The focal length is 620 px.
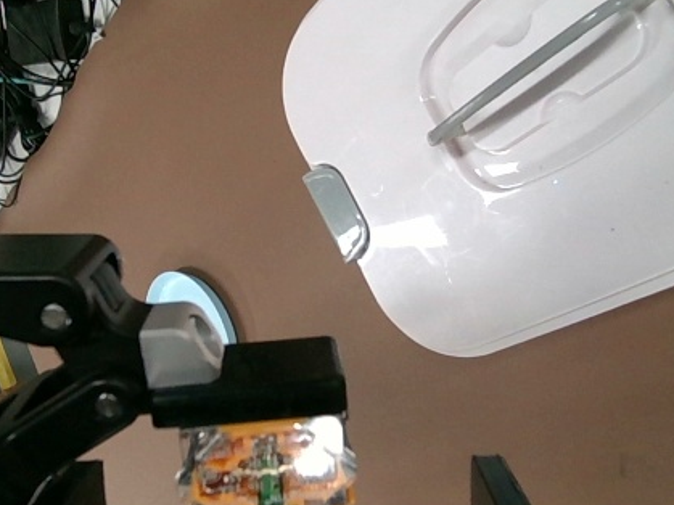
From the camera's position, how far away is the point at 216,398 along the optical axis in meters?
0.175

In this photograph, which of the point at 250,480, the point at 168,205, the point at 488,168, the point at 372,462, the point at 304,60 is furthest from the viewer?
the point at 168,205

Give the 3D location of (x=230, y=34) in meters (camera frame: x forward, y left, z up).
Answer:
(0.662, 0.114, 0.234)

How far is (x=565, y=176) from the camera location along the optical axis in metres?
0.309

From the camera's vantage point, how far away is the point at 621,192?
0.964ft

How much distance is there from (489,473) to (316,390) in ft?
0.186

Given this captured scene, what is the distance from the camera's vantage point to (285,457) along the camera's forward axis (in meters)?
0.176

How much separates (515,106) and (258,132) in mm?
394

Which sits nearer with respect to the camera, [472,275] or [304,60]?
[472,275]

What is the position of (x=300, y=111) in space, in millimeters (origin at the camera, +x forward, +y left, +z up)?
(412, 25, 94)

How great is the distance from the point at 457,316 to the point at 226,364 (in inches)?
8.36

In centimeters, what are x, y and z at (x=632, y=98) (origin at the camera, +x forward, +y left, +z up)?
(28.1, -13.4, 7.0)

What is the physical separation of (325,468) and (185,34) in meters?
0.644

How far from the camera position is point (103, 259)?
187 millimetres

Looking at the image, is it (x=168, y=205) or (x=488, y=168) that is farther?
(x=168, y=205)

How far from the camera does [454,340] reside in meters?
0.378

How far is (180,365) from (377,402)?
48.6 cm

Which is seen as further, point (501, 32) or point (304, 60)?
point (304, 60)

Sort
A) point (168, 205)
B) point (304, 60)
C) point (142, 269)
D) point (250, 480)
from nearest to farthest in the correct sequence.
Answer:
1. point (250, 480)
2. point (304, 60)
3. point (168, 205)
4. point (142, 269)

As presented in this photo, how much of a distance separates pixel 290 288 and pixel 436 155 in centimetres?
36.3

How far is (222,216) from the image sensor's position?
739 mm

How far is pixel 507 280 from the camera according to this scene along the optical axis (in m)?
0.345

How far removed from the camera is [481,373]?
548mm
